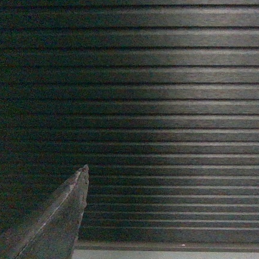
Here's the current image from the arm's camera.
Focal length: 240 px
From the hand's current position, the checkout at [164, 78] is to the left.
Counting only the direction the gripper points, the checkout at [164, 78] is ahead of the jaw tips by 22.4 centimeters.
